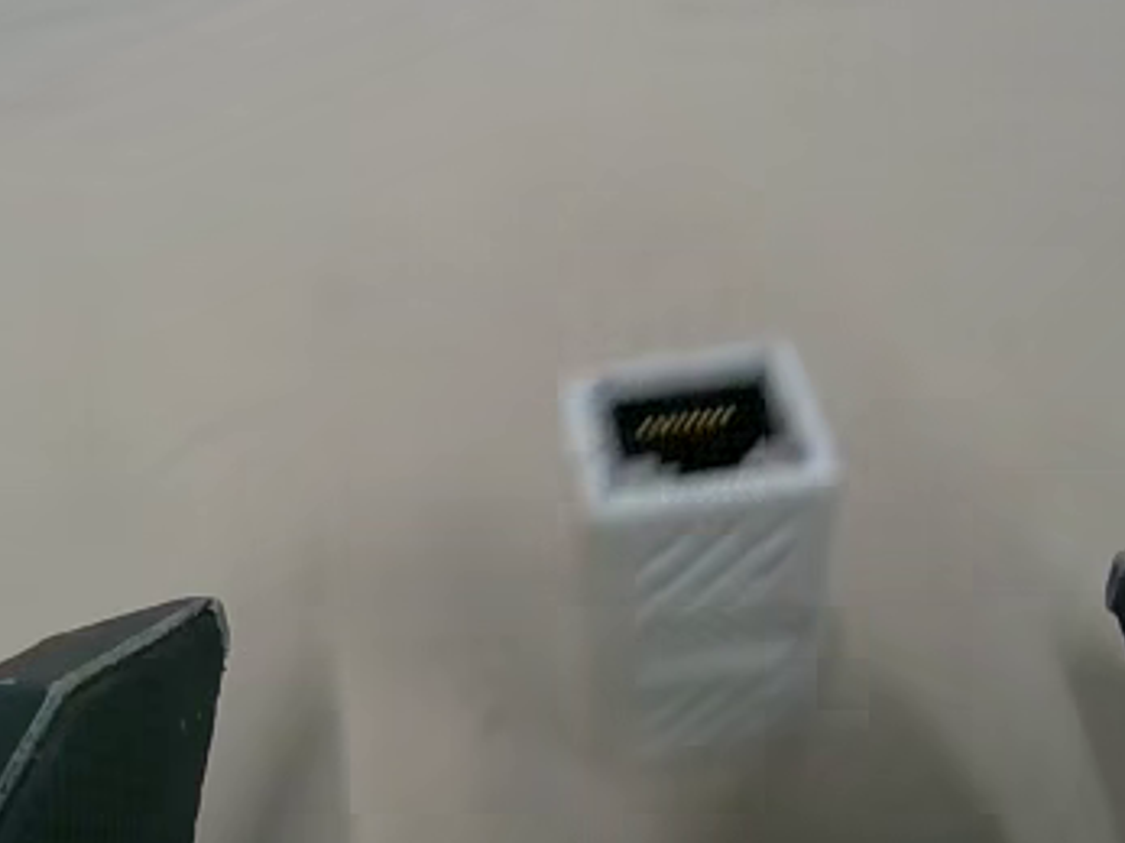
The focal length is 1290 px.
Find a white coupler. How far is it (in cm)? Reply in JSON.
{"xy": [701, 546], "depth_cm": 10.1}
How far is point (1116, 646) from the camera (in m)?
0.117
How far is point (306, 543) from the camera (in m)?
0.137
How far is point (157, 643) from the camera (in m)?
0.087
